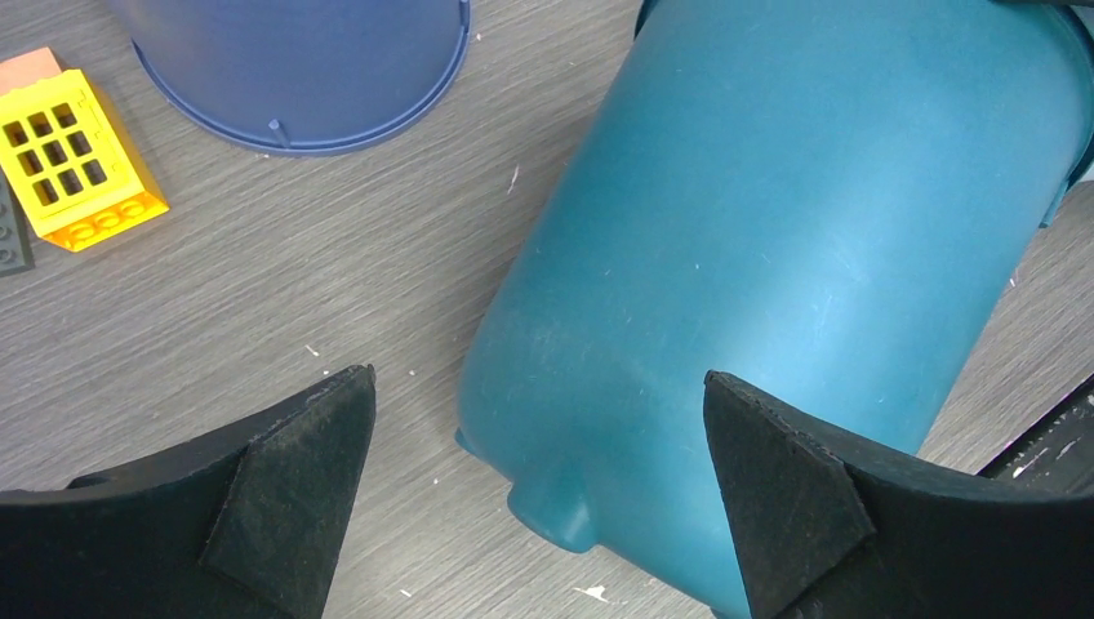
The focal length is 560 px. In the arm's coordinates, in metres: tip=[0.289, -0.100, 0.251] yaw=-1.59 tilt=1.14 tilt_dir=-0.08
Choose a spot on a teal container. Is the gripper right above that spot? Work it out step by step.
Teal container: pixel (830, 160)
Spot straight below the gripper: (516, 405)
Offset right in the image ≈ 0.104 m
Offset up in the image ≈ 0.081 m
Image right, in the arm's axes = (cos(yaw), sin(yaw)) = (cos(-1.59), sin(-1.59)) = (-0.019, -1.000)
Image up, in the arm's axes = (-sin(yaw), cos(yaw)) = (1.000, -0.019)
Move = offset right * image right + offset up * image up = 0.104 * (-0.019, -1.000) + 0.081 * (1.000, -0.019) = (0.079, -0.106) m
Goal = tip + move = (0.289, -0.100) + (0.079, -0.106) = (0.368, -0.206) m
Length of the move = sqrt(0.079^2 + (-0.106)^2) = 0.132 m
Lined up (within 0.02 m)? 0.132 >= 0.02, so no
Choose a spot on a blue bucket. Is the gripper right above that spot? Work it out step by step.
Blue bucket: pixel (306, 76)
Spot straight below the gripper: (516, 405)
Offset right in the image ≈ -0.123 m
Offset up in the image ≈ 0.201 m
Image right, in the arm's axes = (cos(yaw), sin(yaw)) = (cos(-1.59), sin(-1.59)) = (-0.019, -1.000)
Image up, in the arm's axes = (-sin(yaw), cos(yaw)) = (1.000, -0.019)
Move = offset right * image right + offset up * image up = -0.123 * (-0.019, -1.000) + 0.201 * (1.000, -0.019) = (0.203, 0.119) m
Goal = tip + move = (0.289, -0.100) + (0.203, 0.119) = (0.492, 0.019) m
Length of the move = sqrt(0.203^2 + 0.119^2) = 0.235 m
Lined up (within 0.02 m)? 0.235 >= 0.02, so no
